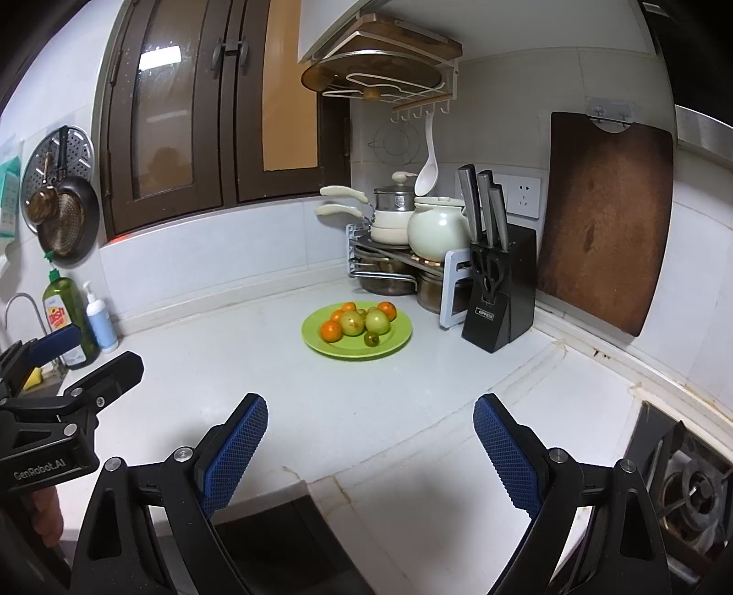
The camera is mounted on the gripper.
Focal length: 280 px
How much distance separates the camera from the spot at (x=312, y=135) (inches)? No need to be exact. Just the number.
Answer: 28
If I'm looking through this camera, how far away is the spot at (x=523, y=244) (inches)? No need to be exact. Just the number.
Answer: 17
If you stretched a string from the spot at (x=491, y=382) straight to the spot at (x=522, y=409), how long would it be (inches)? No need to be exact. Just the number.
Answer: 3
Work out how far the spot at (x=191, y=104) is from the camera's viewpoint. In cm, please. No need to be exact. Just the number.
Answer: 48
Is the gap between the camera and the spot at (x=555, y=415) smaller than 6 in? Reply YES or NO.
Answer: NO
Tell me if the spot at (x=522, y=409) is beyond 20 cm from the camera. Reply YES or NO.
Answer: YES
